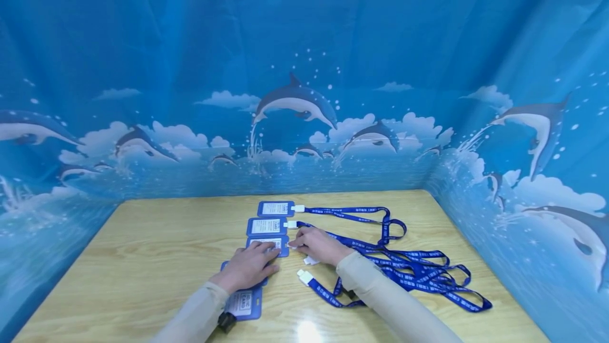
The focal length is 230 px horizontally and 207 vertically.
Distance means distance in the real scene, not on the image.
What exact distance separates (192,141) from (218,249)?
1.001 ft

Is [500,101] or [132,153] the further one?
[132,153]

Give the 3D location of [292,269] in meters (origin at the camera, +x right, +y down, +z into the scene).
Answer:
(-0.029, 0.256, 0.533)

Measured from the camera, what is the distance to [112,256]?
1.789ft

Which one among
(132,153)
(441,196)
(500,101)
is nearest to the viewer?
(500,101)

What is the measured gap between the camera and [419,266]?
0.551 metres

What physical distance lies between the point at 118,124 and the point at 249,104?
30.5cm

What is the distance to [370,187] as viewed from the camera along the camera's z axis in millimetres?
765

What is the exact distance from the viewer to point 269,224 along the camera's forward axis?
2.114 ft

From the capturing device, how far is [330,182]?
0.714 metres

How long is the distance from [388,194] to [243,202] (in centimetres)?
48.1

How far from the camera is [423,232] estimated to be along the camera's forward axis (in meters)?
0.636

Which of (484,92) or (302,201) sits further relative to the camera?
(302,201)

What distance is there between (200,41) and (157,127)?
237mm

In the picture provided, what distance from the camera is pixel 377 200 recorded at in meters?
0.739

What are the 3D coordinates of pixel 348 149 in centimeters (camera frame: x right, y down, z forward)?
(11.8, -6.7, 61.5)

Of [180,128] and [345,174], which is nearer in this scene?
[180,128]

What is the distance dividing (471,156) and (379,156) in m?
0.240

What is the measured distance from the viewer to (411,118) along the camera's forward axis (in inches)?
22.02

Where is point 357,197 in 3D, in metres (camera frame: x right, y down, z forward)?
(0.173, 0.094, 0.745)

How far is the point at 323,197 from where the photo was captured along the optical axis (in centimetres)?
74.0

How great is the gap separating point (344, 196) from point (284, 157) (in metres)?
0.264

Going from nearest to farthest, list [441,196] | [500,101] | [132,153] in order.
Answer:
[500,101]
[132,153]
[441,196]
